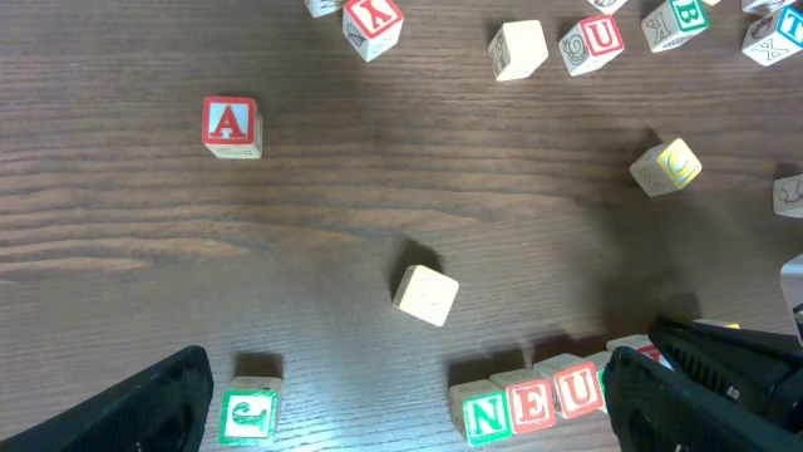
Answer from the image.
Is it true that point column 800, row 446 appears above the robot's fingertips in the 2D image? No.
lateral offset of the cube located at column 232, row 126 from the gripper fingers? My estimate is 10.3 cm to the left.
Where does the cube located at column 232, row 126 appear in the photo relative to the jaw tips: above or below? In the photo, the cube located at column 232, row 126 is above the jaw tips.
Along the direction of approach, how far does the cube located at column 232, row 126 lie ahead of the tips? That'd be 17.7 cm.
